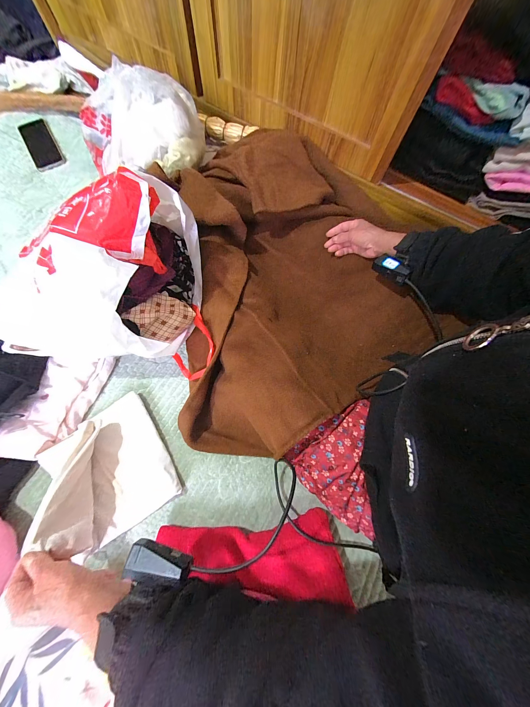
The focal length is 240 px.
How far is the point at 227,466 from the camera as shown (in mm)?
435

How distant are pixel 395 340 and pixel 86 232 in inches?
21.07

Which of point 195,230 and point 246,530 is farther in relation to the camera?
point 195,230

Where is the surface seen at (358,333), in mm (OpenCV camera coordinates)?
(202, -42, 507)

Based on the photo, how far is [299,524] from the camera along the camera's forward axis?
389mm

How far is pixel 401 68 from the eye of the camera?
48.2 cm

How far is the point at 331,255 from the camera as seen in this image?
562 mm

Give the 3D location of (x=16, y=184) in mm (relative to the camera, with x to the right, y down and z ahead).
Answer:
(-635, -431, 601)

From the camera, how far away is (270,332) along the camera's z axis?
40.9 cm

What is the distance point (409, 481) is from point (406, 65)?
0.758 metres

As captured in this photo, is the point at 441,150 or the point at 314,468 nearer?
the point at 314,468

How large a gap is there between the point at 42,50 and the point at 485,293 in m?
1.913

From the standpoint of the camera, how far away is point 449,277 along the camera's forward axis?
0.367m

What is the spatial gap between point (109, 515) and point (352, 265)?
68.3cm

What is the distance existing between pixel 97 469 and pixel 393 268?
2.133ft

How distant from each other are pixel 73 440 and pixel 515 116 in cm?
105.2

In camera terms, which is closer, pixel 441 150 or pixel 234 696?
pixel 234 696

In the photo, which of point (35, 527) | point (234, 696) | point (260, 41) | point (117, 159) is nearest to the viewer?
point (234, 696)

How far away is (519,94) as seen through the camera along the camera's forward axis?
0.445 m

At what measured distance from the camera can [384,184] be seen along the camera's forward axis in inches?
24.77

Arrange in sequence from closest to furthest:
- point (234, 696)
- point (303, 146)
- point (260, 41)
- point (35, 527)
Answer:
point (234, 696) < point (35, 527) < point (303, 146) < point (260, 41)

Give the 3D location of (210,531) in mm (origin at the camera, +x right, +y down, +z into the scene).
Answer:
(-89, 286, 379)

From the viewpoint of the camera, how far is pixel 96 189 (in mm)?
308
